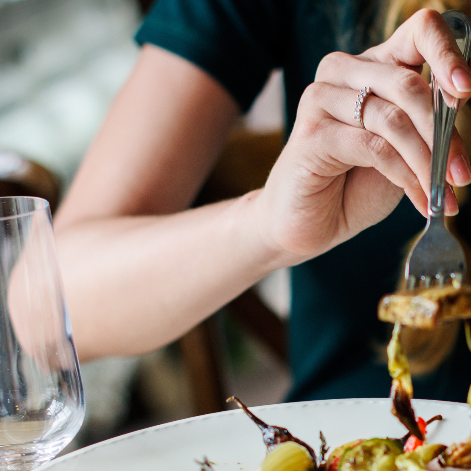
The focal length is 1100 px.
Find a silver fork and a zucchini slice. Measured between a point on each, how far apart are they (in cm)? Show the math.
Silver fork: at (435, 236), depth ≈ 62.4 cm
Zucchini slice: at (372, 469), depth ≈ 61.2 cm
Difference across the image ≈ 13.5 cm
Depth difference = 62.4 - 61.2 = 1.2 cm
Straight-line distance = √(difference across the image² + depth difference²) = √(13.5² + 1.2²) = 13.6 cm
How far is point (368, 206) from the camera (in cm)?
76.1
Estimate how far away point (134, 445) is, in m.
0.683
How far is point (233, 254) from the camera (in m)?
0.823
